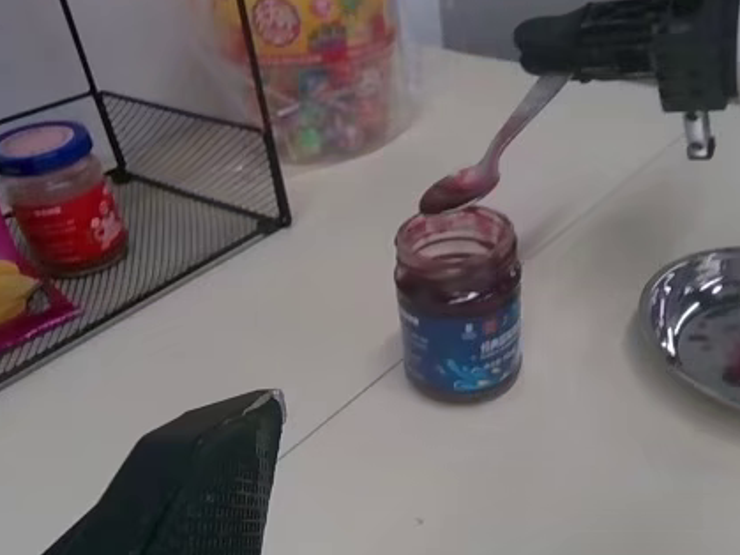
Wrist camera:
**Question:** Could you tell me how far apart the jar at column 458, row 274 and the blue label at column 454, row 354 really are? Roughly is fine.
**Answer:** Roughly 4 cm.

**Question:** Give your best guess for how wide the jar at column 458, row 274 is. Roughly is fine.
**Answer:** About 5 cm across.

**Question:** How long is the jar at column 458, row 274 in actual size? Roughly is fine.
**Answer:** 9 cm or so.

**Question:** How far is the blue label from me, looking through this camera? Roughly is fine.
**Answer:** The camera is 31 cm from the blue label.

**Question:** What's the distance from my viewpoint to the jar at column 458, row 274? Roughly is fine.
**Answer:** Maybe 29 cm.

